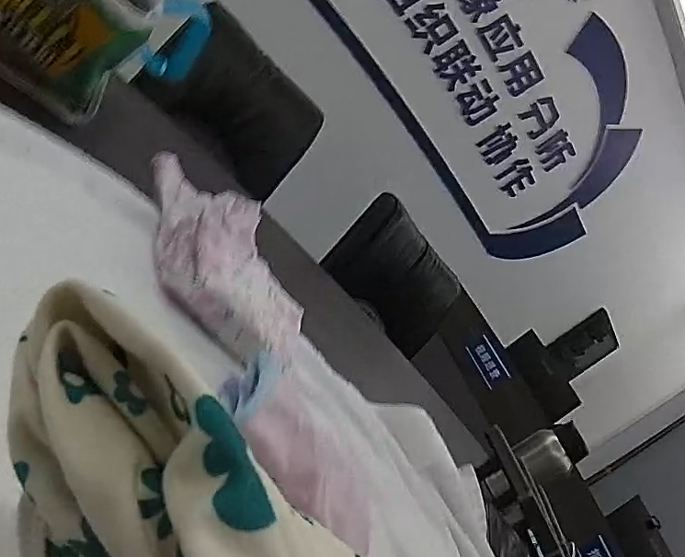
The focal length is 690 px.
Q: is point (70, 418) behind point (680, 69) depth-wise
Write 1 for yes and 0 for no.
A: 0
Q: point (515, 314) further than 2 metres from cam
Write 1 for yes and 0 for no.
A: 1
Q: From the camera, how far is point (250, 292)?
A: 0.59 metres.
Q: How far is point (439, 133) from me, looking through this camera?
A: 3.16 metres.
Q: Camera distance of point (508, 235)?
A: 3.66 metres.
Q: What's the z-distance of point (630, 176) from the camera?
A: 3.64 metres.
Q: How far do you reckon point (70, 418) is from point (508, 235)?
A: 3.68 metres.
